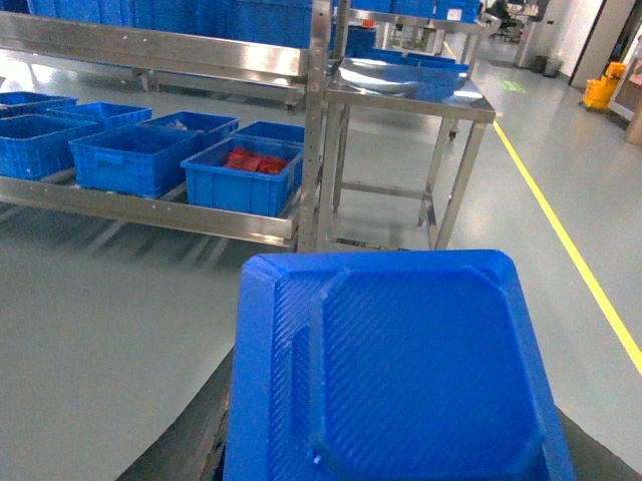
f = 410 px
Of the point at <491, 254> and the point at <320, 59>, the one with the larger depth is the point at <320, 59>.
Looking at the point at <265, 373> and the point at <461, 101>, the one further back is the point at <461, 101>.
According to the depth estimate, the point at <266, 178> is 1.34 metres from the camera.
